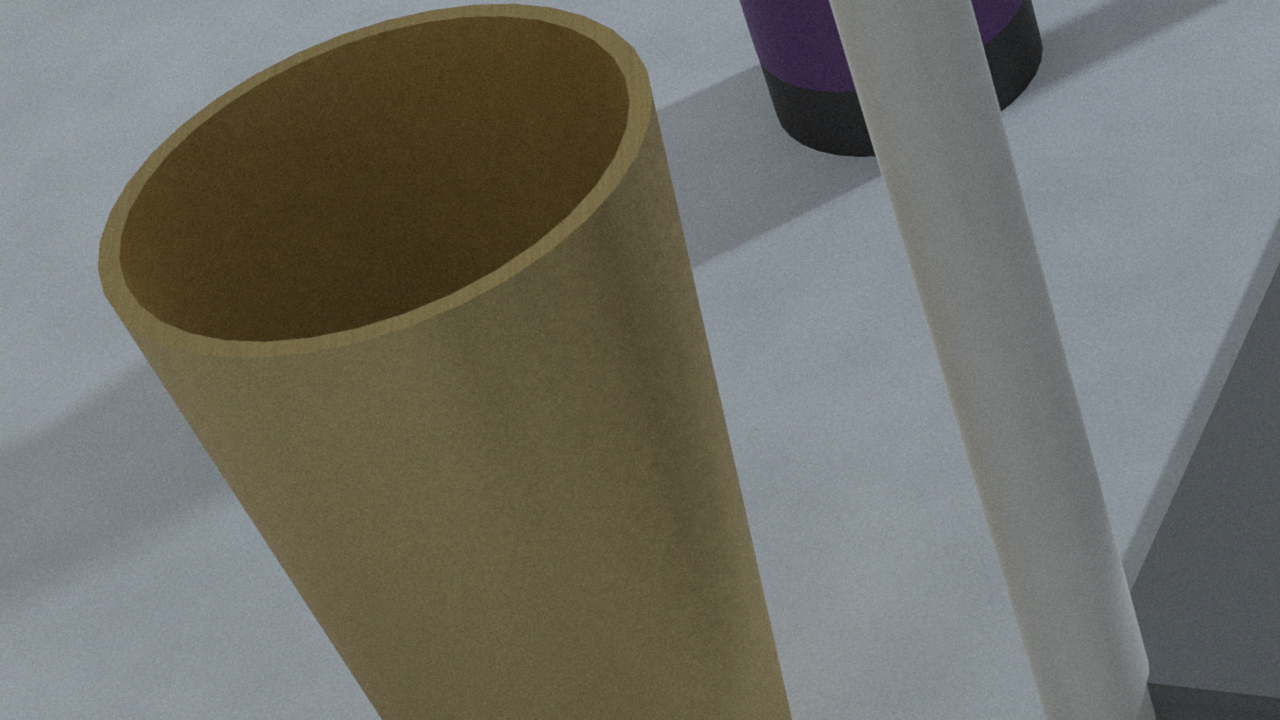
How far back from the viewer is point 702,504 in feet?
1.338

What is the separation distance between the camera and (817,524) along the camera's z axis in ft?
1.608

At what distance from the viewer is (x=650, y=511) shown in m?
0.398

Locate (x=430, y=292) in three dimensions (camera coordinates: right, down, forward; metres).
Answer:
(-0.030, -0.010, 0.441)

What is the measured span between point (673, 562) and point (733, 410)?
0.117 metres

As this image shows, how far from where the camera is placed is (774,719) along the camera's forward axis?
1.444 feet

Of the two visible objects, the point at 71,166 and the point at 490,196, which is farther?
the point at 71,166

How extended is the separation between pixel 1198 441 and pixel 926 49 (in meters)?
0.124

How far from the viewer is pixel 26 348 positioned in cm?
60.2

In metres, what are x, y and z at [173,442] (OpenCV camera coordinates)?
(-0.086, 0.015, 0.562)

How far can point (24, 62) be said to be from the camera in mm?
700

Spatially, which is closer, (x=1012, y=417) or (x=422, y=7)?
(x=1012, y=417)

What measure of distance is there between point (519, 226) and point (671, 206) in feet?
0.156

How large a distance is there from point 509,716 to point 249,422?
6.0cm

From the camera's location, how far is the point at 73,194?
0.645 metres

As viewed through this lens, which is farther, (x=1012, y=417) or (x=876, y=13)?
(x=1012, y=417)

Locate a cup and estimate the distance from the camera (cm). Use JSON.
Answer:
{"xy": [478, 419], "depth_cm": 37.4}

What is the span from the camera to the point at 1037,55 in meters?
0.574
